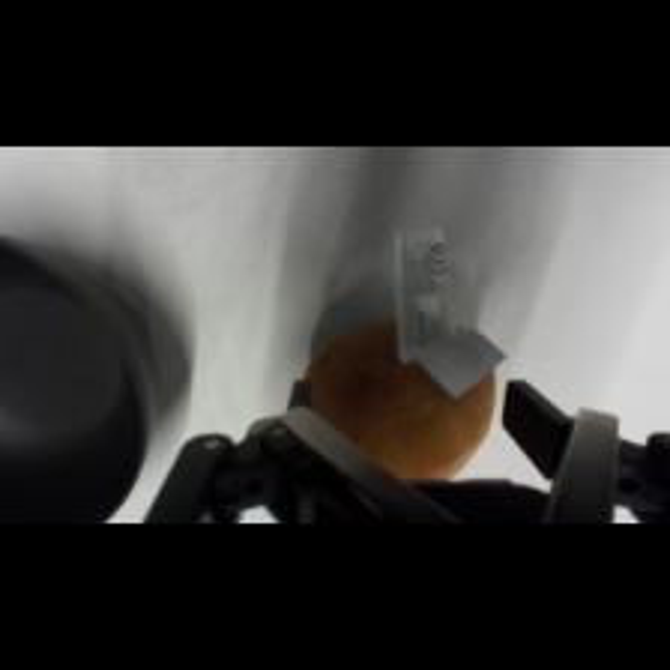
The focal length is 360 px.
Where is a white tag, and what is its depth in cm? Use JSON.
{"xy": [456, 360], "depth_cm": 14.5}
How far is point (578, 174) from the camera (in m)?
0.201
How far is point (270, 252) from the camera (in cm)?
20.8
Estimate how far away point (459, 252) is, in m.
0.211
